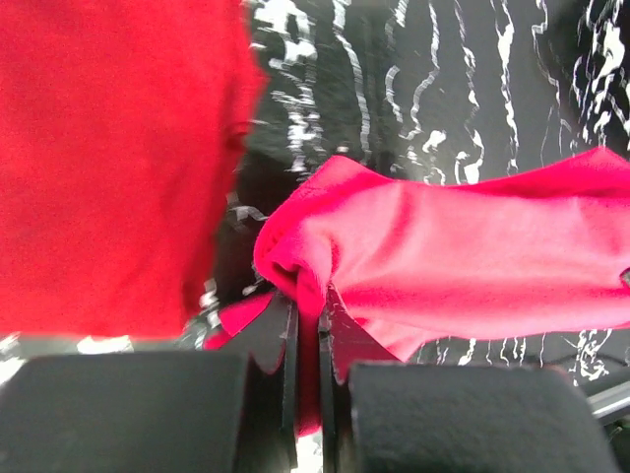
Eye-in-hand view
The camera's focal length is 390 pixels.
Work out how far the point at <419, 98> is from the camera's viewpoint.
~0.300 metres
Check which of the point at <581, 65> and the point at <238, 141> is farther from the camera.
the point at <581, 65>
Okay, the point at <167, 48> versus the point at <555, 84>: which one's closer to the camera?
the point at <167, 48>
Checking: how far is the point at <419, 98> from the point at <555, 84>?
~0.141 metres
what is distance of the point at <103, 348> to the camera
~0.259 metres
How much distance separates the camera from the point at <473, 335>?
~0.168 metres
